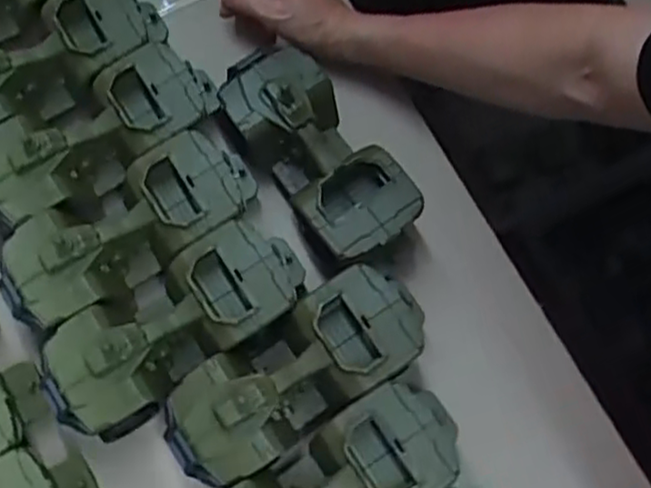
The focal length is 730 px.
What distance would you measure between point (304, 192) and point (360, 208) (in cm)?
5.1

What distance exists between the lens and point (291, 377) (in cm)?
48.7

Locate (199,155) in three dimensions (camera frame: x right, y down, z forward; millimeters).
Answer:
(-91, -64, 528)

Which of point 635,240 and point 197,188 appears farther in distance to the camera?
point 635,240

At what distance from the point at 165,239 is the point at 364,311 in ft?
0.486

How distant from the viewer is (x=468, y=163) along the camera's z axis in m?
1.182

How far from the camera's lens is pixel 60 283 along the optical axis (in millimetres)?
500

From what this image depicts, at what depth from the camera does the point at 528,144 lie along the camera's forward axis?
1.228m

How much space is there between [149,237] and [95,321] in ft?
0.245

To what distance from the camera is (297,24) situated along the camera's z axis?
57.4cm

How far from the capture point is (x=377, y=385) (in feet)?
1.594

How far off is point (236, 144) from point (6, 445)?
0.260 meters

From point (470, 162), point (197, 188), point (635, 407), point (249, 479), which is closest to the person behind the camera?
point (249, 479)

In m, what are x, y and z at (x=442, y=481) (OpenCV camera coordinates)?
(0.075, 0.152, 0.467)

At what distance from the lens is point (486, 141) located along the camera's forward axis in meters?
1.186

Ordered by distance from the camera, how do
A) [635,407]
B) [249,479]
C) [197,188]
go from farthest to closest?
[635,407] → [197,188] → [249,479]

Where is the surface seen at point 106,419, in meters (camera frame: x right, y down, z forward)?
(-0.145, 0.116, 0.480)

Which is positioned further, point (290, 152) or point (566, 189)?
point (566, 189)

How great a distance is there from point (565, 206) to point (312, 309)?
618 mm

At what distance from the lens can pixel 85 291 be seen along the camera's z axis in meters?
0.501

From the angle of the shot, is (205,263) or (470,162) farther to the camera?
(470,162)

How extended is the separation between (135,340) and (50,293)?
72 millimetres

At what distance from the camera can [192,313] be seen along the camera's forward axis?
1.633 ft
